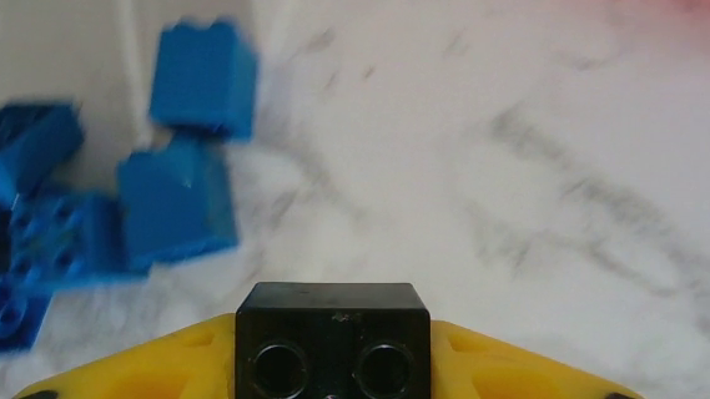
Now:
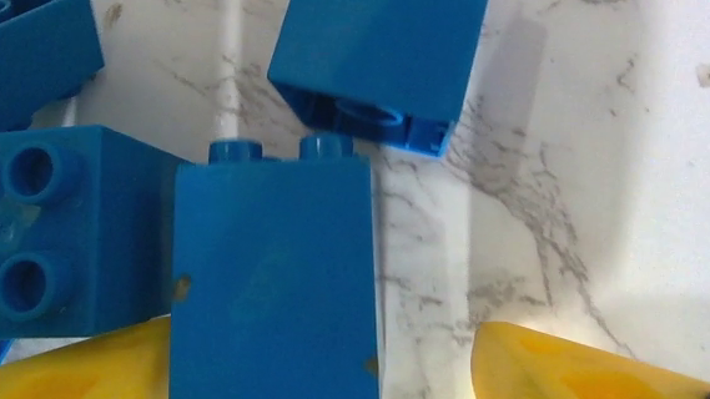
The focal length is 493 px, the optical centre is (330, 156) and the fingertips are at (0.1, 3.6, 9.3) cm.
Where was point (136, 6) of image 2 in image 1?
[88, 101]
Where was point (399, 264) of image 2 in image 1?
[241, 197]
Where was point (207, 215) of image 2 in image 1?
[133, 180]
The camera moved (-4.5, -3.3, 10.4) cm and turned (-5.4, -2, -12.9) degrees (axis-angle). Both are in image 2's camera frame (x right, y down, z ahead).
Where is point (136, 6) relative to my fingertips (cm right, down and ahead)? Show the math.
Match in image 1: (88, 101)
Lens distortion: small
Corrected for the turn = (88, 101) rotated by (5.4, 2, 12.9) degrees = (128, 4)
Parallax in x = 128 - 136 = -8 px, too small to triangulate
Estimated depth ~ 12.2 cm
Right of the camera = (x - centre x) * depth / focal length = (136 - 330) * 12.2 / 493 = -4.8 cm
Down from the camera = (y - centre y) * depth / focal length = (6 - 156) * 12.2 / 493 = -3.7 cm
From the fingertips = (right, down, depth) - fingertips = (-4.8, -3.7, 12.2) - (0.1, 3.6, 9.3) = (-4.9, -7.3, 2.9) cm
Is that point where the fingertips would close? no
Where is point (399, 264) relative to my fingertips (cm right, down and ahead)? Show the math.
Match in image 1: (241, 197)
Lens distortion: small
Corrected for the turn = (241, 197) rotated by (5.4, 2, 12.9) degrees = (257, 132)
Parallax in x = 257 - 399 = -142 px
Pixels from centre = 257 - 330 = -73 px
Depth = (focal length * move right - pixels from centre * move ahead) / parallax = (493 * (-4.5) - (-73) * 10.4) / (-142) = (-2218.5 - (-759.2)) / (-142) = -1459.3 / (-142) = 10.3 cm
Right of the camera = (x - centre x) * depth / focal length = (399 - 330) * 10.3 / 493 = 1.4 cm
Down from the camera = (y - centre y) * depth / focal length = (264 - 156) * 10.3 / 493 = 2.3 cm
From the fingertips = (right, down, depth) - fingertips = (1.4, 2.3, 10.3) - (0.1, 3.6, 9.3) = (1.3, -1.3, 1.0) cm
Is that point where the fingertips would close? maybe
